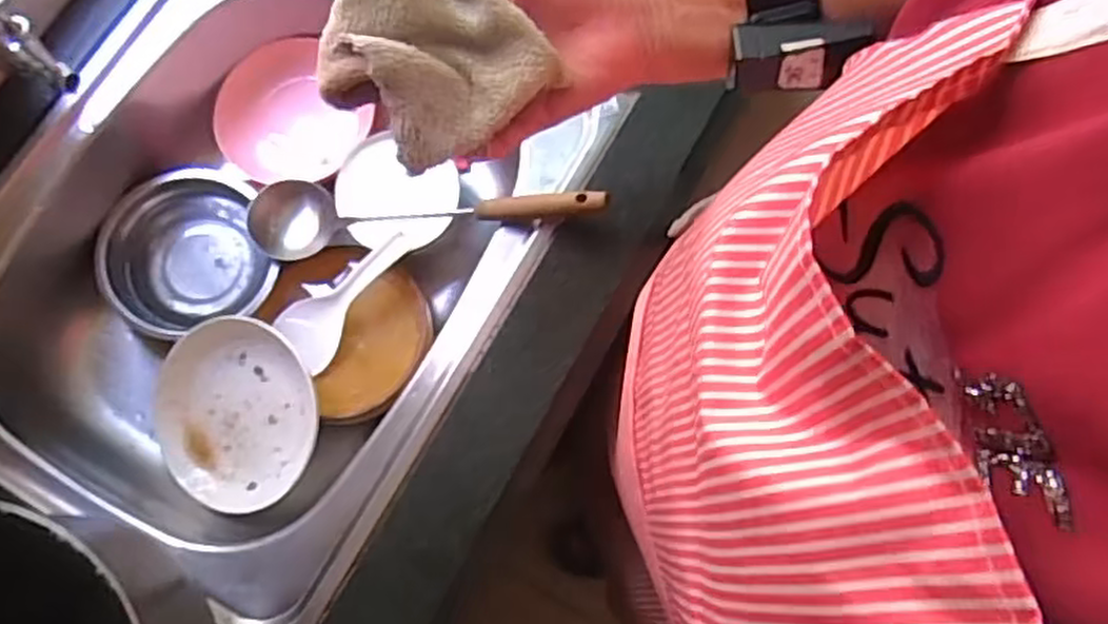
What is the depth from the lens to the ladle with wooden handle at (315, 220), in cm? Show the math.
Edges: (249, 206), (606, 206)
Physical size parallel to the image plane ≈ 28.2 cm
Apparent size = 606 - 249 = 357 px
Focal length ≈ 780 px
Depth = focal length * physical size / apparent size = 780 * 28.2 / 357 = 61.6 cm
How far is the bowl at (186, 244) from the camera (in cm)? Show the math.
Edges: (94, 265), (278, 265)
Physical size parallel to the image plane ≈ 15.9 cm
Apparent size = 278 - 94 = 184 px
Depth = focal length * physical size / apparent size = 780 * 15.9 / 184 = 67.4 cm
